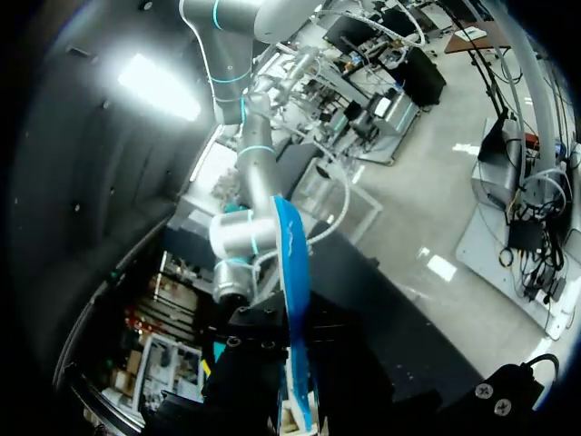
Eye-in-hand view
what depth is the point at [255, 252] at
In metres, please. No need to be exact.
0.4
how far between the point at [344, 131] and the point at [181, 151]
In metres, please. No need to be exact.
5.0
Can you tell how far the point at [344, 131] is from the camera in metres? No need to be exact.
2.8
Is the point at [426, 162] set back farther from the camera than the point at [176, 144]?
No
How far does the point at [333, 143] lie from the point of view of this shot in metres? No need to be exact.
2.9
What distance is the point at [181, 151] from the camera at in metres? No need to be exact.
4.9
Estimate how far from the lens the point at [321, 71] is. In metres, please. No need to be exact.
1.4
